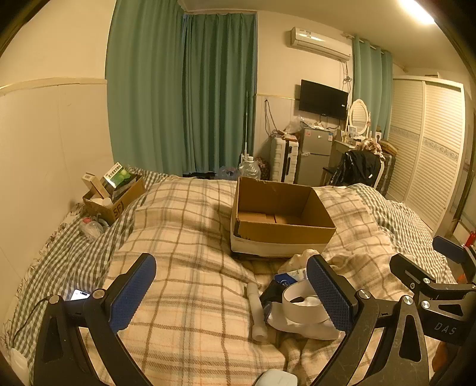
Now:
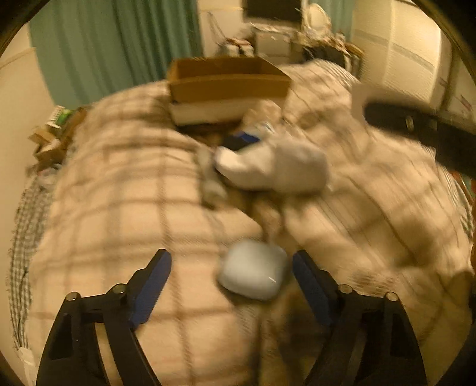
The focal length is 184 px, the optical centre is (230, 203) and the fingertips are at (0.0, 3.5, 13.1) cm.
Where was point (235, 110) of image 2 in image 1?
[284, 251]
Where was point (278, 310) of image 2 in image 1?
out of view
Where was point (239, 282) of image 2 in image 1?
out of view
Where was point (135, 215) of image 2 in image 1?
[203, 342]
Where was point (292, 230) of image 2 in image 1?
[305, 366]
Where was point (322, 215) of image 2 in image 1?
[327, 359]
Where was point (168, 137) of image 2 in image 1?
[224, 264]
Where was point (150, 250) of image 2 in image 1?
[214, 369]
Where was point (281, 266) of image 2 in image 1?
out of view
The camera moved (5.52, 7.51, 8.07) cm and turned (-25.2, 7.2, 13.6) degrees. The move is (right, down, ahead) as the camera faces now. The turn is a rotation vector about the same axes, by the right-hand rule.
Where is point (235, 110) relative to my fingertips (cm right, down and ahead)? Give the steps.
Match in image 1: (284, 251)
Lens distortion: too large to triangulate
Estimated depth ≈ 29.0 cm
Right of the camera ≈ 0.8 cm
Down from the camera ≈ -16.2 cm
Offset = (right, down, depth) - fingertips = (0.8, -16.2, 29.0) - (0.0, 3.5, 13.1) = (0.8, -19.7, 15.9) cm
Would closing now pinch that exact spot? no
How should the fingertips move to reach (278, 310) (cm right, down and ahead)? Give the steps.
Match in image 1: out of view, so can't triangulate
Estimated depth ≈ 11.6 cm
Right of the camera ≈ 3.6 cm
Down from the camera ≈ 7.9 cm
Offset = (right, down, depth) - fingertips = (3.6, 7.9, 11.6) - (0.0, 3.5, 13.1) = (3.6, 4.4, -1.5) cm
Would closing now pinch that exact spot? no
